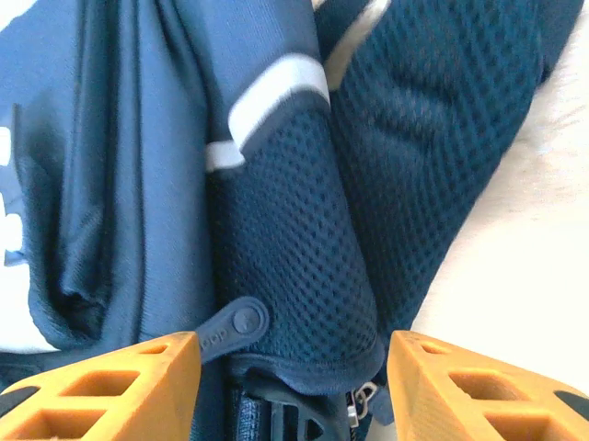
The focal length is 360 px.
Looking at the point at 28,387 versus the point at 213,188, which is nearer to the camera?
the point at 28,387

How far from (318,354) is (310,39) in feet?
0.306

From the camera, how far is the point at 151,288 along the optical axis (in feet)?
0.382

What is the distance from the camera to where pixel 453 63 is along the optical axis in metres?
0.111

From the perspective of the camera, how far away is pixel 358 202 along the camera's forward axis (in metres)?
0.128

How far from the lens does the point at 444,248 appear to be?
121mm

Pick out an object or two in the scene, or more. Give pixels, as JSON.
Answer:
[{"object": "mesh side pocket", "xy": [294, 239]}]

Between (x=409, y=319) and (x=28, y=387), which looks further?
(x=409, y=319)

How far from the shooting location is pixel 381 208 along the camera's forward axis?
125mm

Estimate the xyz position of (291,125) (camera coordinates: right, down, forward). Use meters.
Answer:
(0.000, -0.027, 0.105)

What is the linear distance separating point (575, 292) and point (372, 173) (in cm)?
7.3

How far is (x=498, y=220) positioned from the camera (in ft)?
0.407

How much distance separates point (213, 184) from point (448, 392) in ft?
0.305

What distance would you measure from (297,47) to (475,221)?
0.085 meters

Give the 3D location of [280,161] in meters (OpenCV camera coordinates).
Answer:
(-0.004, -0.017, 0.107)

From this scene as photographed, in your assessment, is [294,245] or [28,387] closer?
[28,387]

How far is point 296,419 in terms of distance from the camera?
115 millimetres

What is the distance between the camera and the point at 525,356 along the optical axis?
121mm
